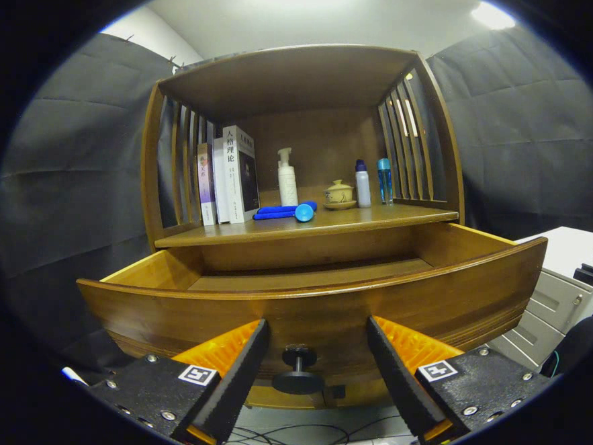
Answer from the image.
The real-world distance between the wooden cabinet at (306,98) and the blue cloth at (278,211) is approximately 14.7 inches.
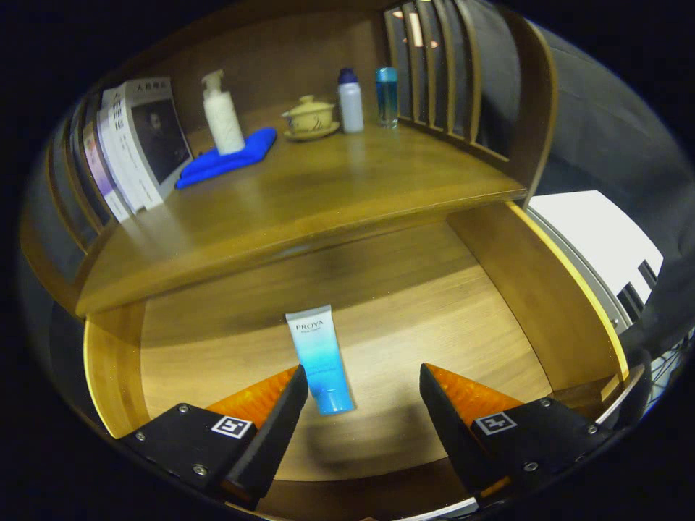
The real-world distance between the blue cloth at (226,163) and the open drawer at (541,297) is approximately 15.9 inches.
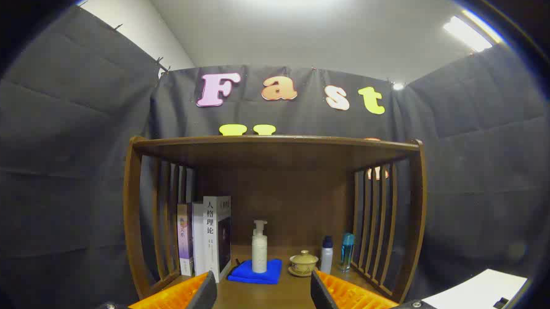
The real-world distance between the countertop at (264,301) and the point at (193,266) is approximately 9.6 inches.
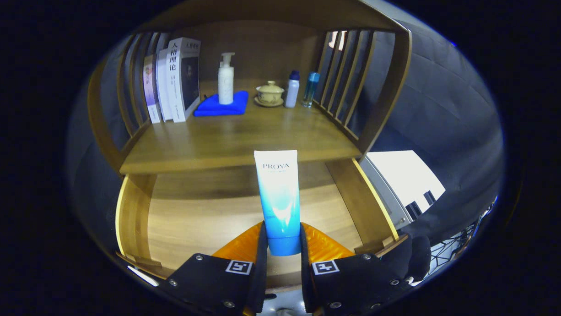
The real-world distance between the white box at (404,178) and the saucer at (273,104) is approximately 23.5 inches.
